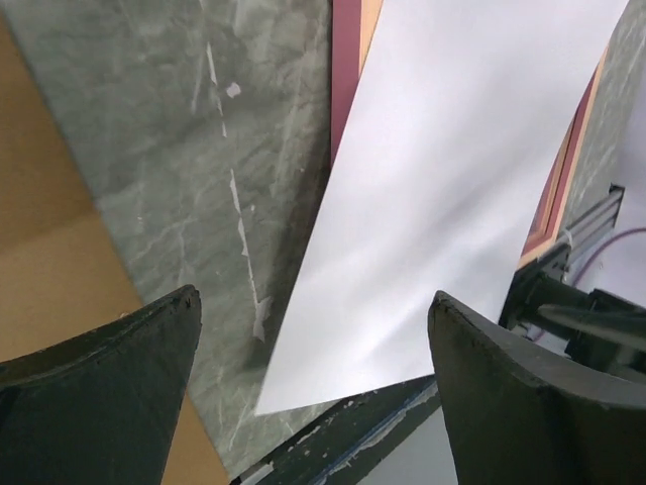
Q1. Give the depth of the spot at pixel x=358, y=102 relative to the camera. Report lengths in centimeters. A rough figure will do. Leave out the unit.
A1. 22

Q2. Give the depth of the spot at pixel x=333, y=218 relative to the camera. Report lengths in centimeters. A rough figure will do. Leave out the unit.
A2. 24

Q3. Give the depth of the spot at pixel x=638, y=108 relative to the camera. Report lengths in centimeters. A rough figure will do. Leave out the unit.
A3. 62

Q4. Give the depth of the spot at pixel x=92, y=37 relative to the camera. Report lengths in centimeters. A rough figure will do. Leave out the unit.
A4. 16

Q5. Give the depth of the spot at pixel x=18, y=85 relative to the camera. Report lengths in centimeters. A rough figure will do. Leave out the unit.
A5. 15

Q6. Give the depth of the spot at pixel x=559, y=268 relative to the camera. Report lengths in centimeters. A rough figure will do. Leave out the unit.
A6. 58

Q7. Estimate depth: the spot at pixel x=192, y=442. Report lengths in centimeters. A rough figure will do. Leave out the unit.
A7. 26

